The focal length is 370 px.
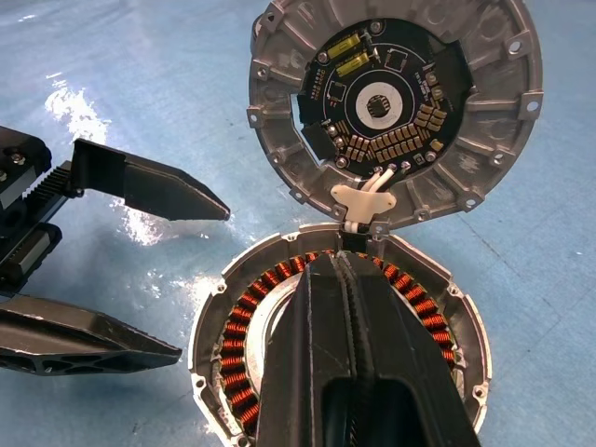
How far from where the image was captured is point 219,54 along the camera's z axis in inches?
13.40

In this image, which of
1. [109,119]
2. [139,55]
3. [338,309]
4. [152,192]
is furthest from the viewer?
[139,55]

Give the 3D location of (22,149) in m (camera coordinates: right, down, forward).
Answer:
(-0.103, -0.028, 0.139)

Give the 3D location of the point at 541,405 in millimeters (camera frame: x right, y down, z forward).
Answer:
(91, 67, 132)

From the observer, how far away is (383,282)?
0.080m

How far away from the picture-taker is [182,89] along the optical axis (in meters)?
0.306

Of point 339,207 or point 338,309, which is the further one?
point 339,207

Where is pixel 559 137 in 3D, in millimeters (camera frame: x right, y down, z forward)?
(164, -53, 223)

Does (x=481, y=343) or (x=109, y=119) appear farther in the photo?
(x=109, y=119)

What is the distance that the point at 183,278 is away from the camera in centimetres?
18.3

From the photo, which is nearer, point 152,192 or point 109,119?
point 152,192

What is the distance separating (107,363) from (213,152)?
15.8 cm

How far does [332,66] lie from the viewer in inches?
4.94

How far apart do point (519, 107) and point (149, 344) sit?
0.137m

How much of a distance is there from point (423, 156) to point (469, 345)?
0.067m

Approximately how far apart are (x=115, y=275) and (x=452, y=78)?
0.175 meters

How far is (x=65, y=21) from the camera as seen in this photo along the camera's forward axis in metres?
0.436

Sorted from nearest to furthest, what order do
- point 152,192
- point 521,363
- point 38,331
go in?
point 38,331 < point 521,363 < point 152,192

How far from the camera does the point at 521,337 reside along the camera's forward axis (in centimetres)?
14.8

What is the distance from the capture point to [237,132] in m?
0.258

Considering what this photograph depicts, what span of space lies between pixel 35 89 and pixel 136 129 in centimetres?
14.2

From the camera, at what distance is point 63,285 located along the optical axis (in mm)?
187

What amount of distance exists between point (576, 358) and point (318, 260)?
0.401 feet
